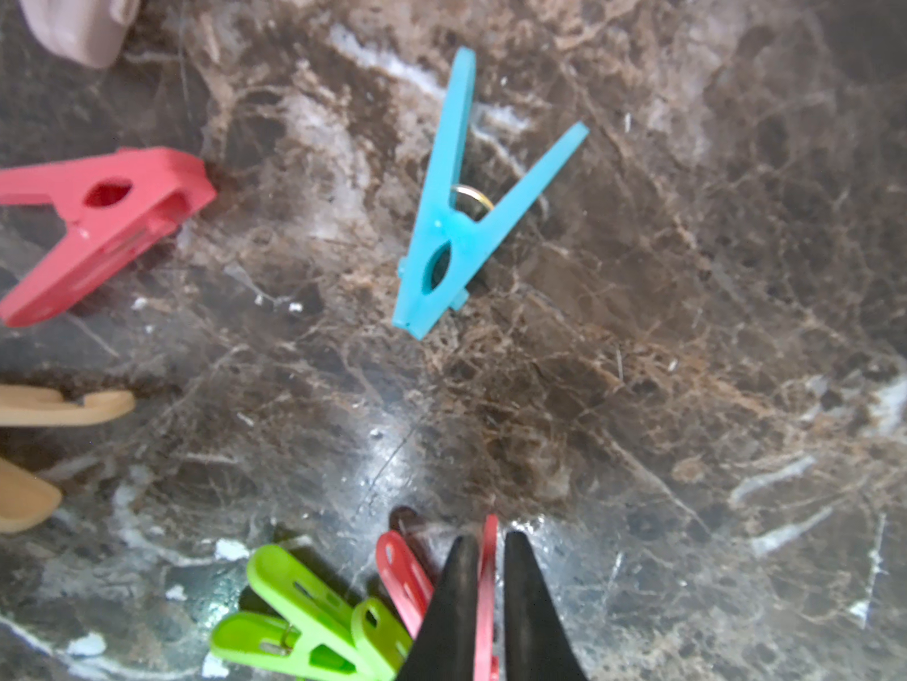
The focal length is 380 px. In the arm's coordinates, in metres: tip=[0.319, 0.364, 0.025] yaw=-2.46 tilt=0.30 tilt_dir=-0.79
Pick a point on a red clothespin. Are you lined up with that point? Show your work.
Red clothespin: pixel (406, 575)
Where the gripper would land: (491, 538)
Offset right in the picture: about -0.023 m
Offset up in the picture: about -0.009 m
Picture right, in the arm's axes = (cos(yaw), sin(yaw)) = (cos(-2.46), sin(-2.46)) = (-0.777, -0.630)
Picture up, in the arm's axes = (-sin(yaw), cos(yaw)) = (0.630, -0.777)
Move = offset right * picture right + offset up * picture up = -0.023 * (-0.777, -0.630) + (-0.009) * (0.630, -0.777) = (0.012, 0.021) m
Goal = tip + move = (0.319, 0.364) + (0.012, 0.021) = (0.331, 0.385) m
Length of the move = sqrt(0.012^2 + 0.021^2) = 0.024 m
Lined up (within 0.02 m)? 0.024 >= 0.02, so no
